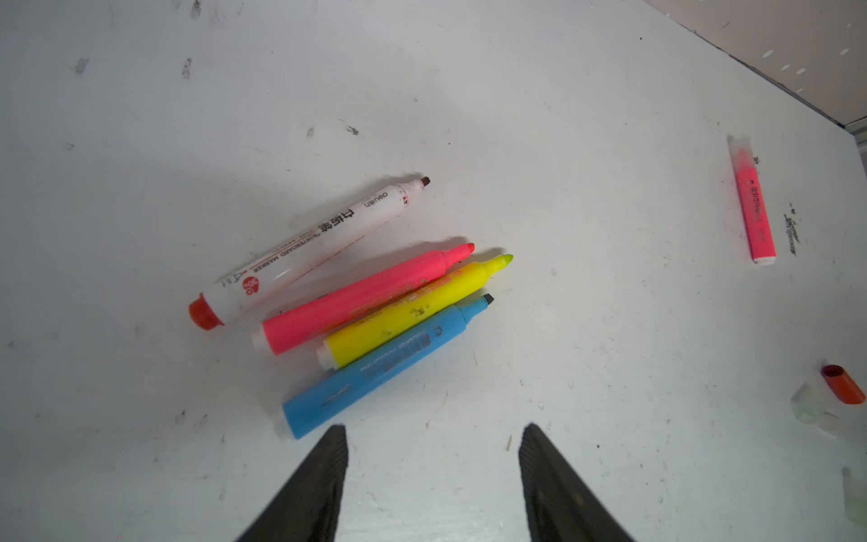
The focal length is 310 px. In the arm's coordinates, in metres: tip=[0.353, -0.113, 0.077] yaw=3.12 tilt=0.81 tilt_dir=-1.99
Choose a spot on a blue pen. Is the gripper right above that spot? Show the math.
Blue pen: pixel (384, 366)
Where the gripper would land: (380, 407)
Gap right in the picture ≈ -0.001 m
Gap up in the picture ≈ 0.018 m
Picture right, in the arm's axes = (cos(yaw), sin(yaw)) = (cos(3.12), sin(3.12)) = (-1.000, 0.022)
Picture up, in the arm's axes = (-sin(yaw), cos(yaw)) = (-0.022, -1.000)
Move = gap right * picture right + gap up * picture up = -0.001 * (-1.000, 0.022) + 0.018 * (-0.022, -1.000) = (0.001, -0.018) m
New position = tip + move = (0.353, -0.113) + (0.001, -0.018) = (0.354, -0.131) m
Distance to move = sqrt(0.001^2 + (-0.018)^2) = 0.018 m
Lined up (within 0.02 m)? 0.018 < 0.02, so yes
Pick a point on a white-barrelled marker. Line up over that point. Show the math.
White-barrelled marker: pixel (305, 244)
Where the gripper would land: (380, 407)
Gap right in the picture ≈ -0.042 m
Gap up in the picture ≈ 0.070 m
Picture right, in the arm's axes = (cos(yaw), sin(yaw)) = (cos(3.12), sin(3.12)) = (-1.000, 0.022)
Picture up, in the arm's axes = (-sin(yaw), cos(yaw)) = (-0.022, -1.000)
Move = gap right * picture right + gap up * picture up = -0.042 * (-1.000, 0.022) + 0.070 * (-0.022, -1.000) = (0.040, -0.071) m
New position = tip + move = (0.353, -0.113) + (0.040, -0.071) = (0.393, -0.184) m
Distance to move = sqrt(0.040^2 + (-0.071)^2) = 0.081 m
Lined up already (within 0.02 m)? 0.081 >= 0.02, so no
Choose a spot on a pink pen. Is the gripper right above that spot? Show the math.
Pink pen: pixel (366, 296)
Where the gripper would land: (380, 407)
Gap right in the picture ≈ -0.012 m
Gap up in the picture ≈ 0.050 m
Picture right, in the arm's axes = (cos(yaw), sin(yaw)) = (cos(3.12), sin(3.12)) = (-1.000, 0.022)
Picture up, in the arm's axes = (-sin(yaw), cos(yaw)) = (-0.022, -1.000)
Move = gap right * picture right + gap up * picture up = -0.012 * (-1.000, 0.022) + 0.050 * (-0.022, -1.000) = (0.011, -0.050) m
New position = tip + move = (0.353, -0.113) + (0.011, -0.050) = (0.364, -0.163) m
Distance to move = sqrt(0.011^2 + (-0.050)^2) = 0.051 m
Lined up (within 0.02 m)? 0.051 >= 0.02, so no
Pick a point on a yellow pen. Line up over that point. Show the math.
Yellow pen: pixel (412, 312)
Where the gripper would land: (380, 407)
Gap right in the picture ≈ 0.012 m
Gap up in the picture ≈ 0.043 m
Picture right, in the arm's axes = (cos(yaw), sin(yaw)) = (cos(3.12), sin(3.12)) = (-1.000, 0.022)
Picture up, in the arm's axes = (-sin(yaw), cos(yaw)) = (-0.022, -1.000)
Move = gap right * picture right + gap up * picture up = 0.012 * (-1.000, 0.022) + 0.043 * (-0.022, -1.000) = (-0.013, -0.043) m
New position = tip + move = (0.353, -0.113) + (-0.013, -0.043) = (0.340, -0.156) m
Distance to move = sqrt((-0.013)^2 + (-0.043)^2) = 0.045 m
Lined up already (within 0.02 m)? 0.045 >= 0.02, so no
